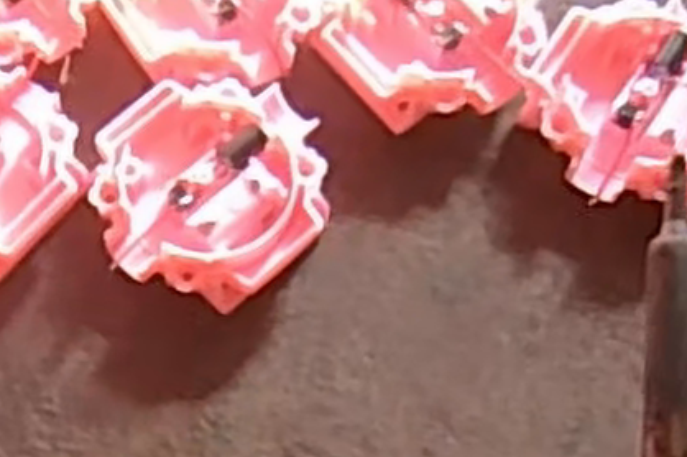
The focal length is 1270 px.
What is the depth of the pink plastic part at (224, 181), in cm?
29.8
